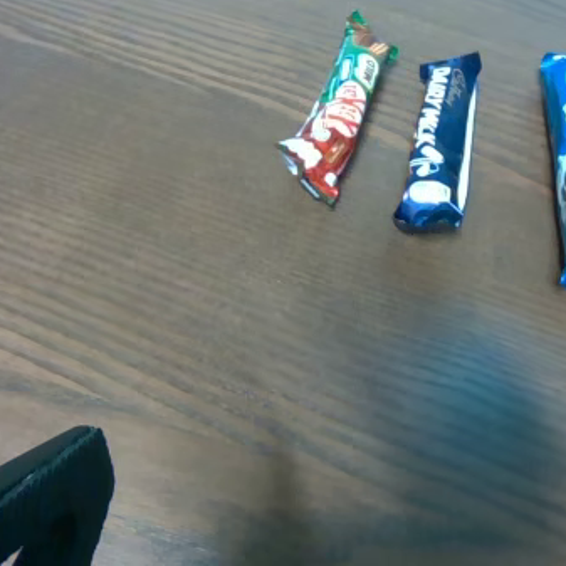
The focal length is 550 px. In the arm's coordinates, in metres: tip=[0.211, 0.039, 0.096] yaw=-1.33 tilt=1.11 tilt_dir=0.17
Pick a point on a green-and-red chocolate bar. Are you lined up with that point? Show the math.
Green-and-red chocolate bar: at (316, 151)
Spot straight below the gripper: (308, 562)
Error right in the image ≈ -0.008 m
Error up in the image ≈ 0.173 m
Image right, in the arm's axes = (cos(yaw), sin(yaw)) = (cos(-1.33), sin(-1.33)) = (0.238, -0.971)
Image up, in the arm's axes = (-sin(yaw), cos(yaw)) = (0.971, 0.238)
Move = error right × image right + error up × image up = -0.008 × (0.238, -0.971) + 0.173 × (0.971, 0.238) = (0.166, 0.049) m
New position = tip + move = (0.211, 0.039) + (0.166, 0.049) = (0.377, 0.088) m
Distance to move = √(0.166² + 0.049²) = 0.173 m
Lined up (within 0.02 m)? 0.173 ≥ 0.02, so no
